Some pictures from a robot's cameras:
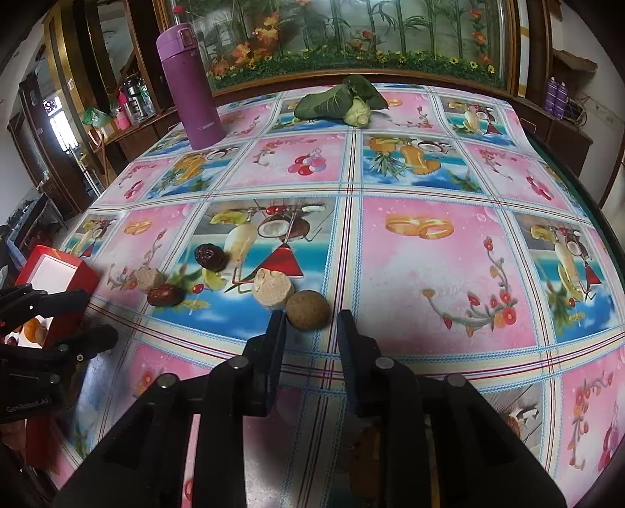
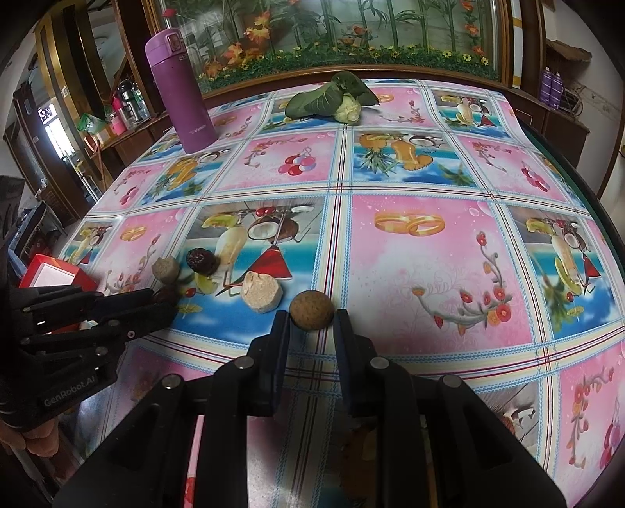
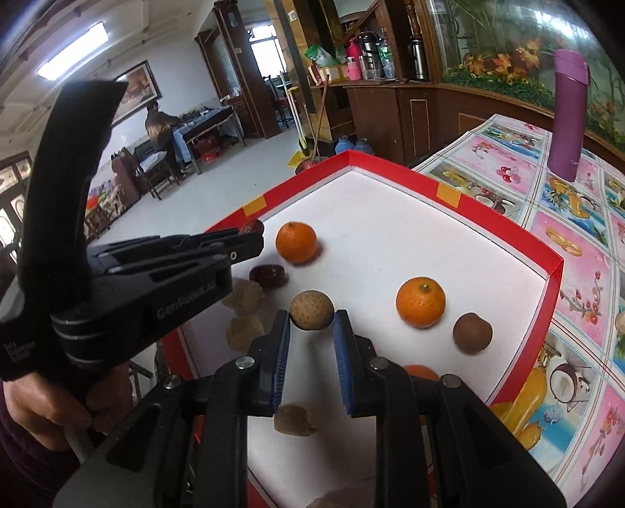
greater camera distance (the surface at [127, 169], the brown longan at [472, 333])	The surface at [127, 169]
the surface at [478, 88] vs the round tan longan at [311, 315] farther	The surface at [478, 88]
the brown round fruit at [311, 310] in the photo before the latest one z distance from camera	117 mm
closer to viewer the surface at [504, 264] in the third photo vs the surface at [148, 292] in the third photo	The surface at [148, 292] in the third photo
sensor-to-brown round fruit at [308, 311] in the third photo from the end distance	119 mm
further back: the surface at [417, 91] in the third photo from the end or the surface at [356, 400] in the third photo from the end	The surface at [417, 91] in the third photo from the end
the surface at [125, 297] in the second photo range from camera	132 mm
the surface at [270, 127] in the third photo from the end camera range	349 mm
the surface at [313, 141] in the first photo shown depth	285 mm
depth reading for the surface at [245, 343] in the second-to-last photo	130 mm
